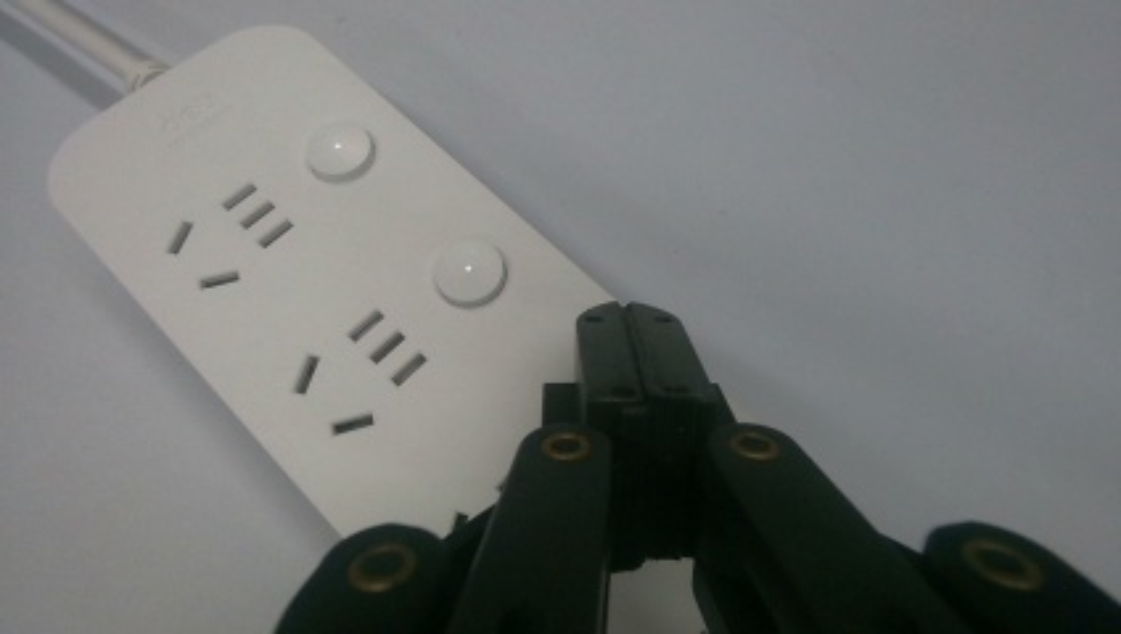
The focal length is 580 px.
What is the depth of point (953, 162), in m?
0.170
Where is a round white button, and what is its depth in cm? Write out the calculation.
Position in the image: (469, 276)
Opposite edges: (434, 273), (506, 273)
Span in the image = 506 − 434 = 72 px
True span ≈ 1.4 cm
Depth = focal length × true span ÷ span in the image = 580 × 1.4 ÷ 72 = 11.3 cm
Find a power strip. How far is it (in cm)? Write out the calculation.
Position in the image: (368, 305)
Opposite edges: (218, 391), (433, 145)
Span in the image = √((433 − 218)² + (391 − 145)²) = 327 px
True span ≈ 6.6 cm
Depth = focal length × true span ÷ span in the image = 580 × 6.6 ÷ 327 = 11.7 cm
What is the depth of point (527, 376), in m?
0.109
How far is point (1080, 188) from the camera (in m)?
0.169
